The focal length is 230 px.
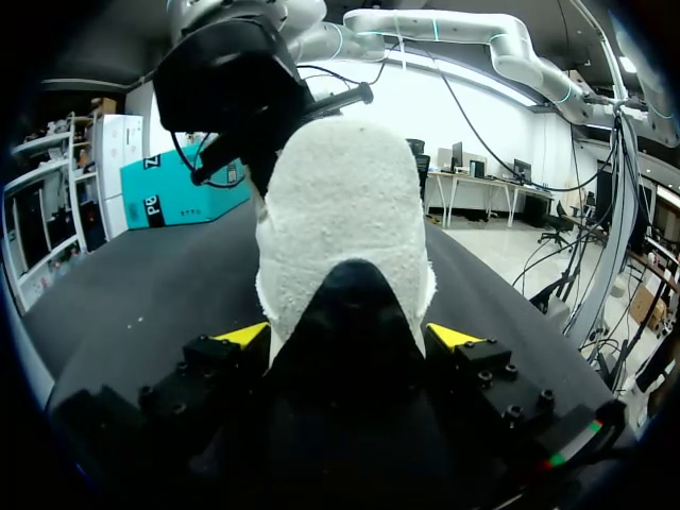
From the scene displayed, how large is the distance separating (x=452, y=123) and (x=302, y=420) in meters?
3.875

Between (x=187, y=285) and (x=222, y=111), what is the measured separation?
0.165m

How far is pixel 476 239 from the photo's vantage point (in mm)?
2456

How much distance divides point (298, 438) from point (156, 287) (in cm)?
20.5

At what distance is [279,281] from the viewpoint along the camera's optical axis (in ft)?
0.240

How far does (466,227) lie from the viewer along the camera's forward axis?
288.7cm

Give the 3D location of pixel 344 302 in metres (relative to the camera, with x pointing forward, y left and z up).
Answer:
(0.066, 0.000, -0.016)

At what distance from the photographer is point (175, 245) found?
10.67 inches

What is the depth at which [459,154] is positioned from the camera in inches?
107.51

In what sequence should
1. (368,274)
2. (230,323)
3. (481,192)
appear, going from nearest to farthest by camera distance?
1. (368,274)
2. (230,323)
3. (481,192)

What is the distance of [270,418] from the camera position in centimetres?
7.7

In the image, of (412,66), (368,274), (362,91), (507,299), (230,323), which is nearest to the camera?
(368,274)

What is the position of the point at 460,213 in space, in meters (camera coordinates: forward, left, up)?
(3.448, -1.984, 0.639)

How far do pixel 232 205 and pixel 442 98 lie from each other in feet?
11.899

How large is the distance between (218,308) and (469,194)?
3953 mm

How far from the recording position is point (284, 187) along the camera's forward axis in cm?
6.7

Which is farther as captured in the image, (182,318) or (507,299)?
(507,299)

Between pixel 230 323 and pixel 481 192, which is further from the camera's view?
pixel 481 192

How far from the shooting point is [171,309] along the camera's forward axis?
0.142m

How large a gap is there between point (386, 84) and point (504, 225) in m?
2.946

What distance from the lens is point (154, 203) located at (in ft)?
1.124

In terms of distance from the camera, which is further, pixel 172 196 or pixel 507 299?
pixel 172 196

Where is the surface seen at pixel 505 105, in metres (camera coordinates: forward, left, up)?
(2.575, -2.858, 2.577)
